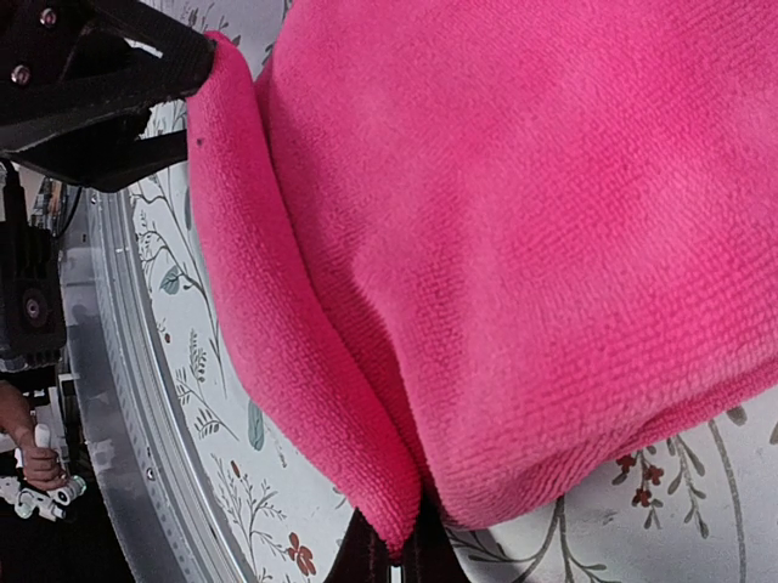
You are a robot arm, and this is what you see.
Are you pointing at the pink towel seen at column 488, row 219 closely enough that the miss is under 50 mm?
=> No.
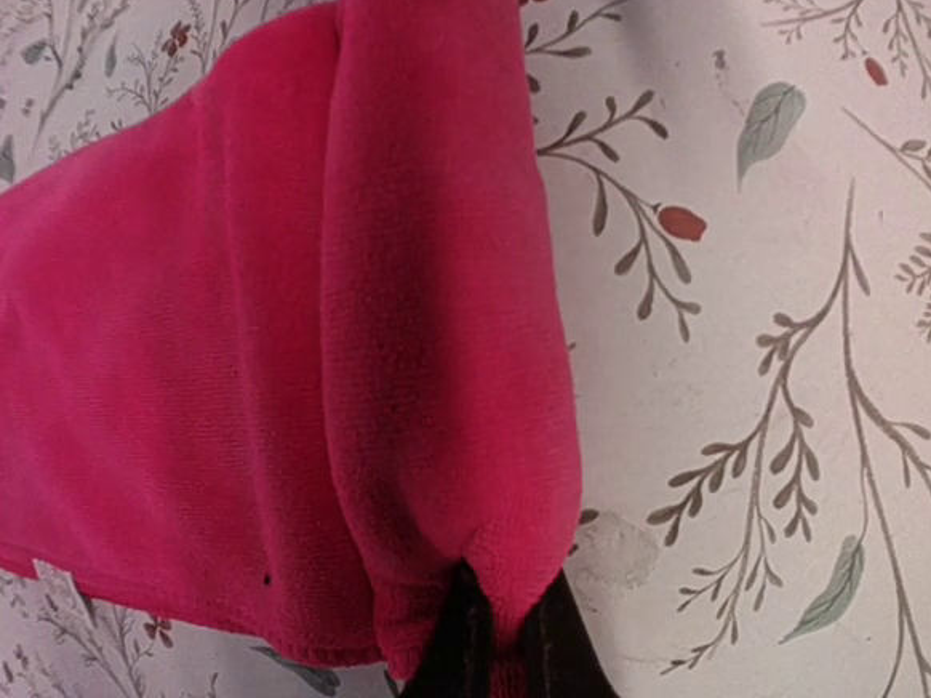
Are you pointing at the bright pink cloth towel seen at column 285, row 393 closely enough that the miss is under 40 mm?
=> No.
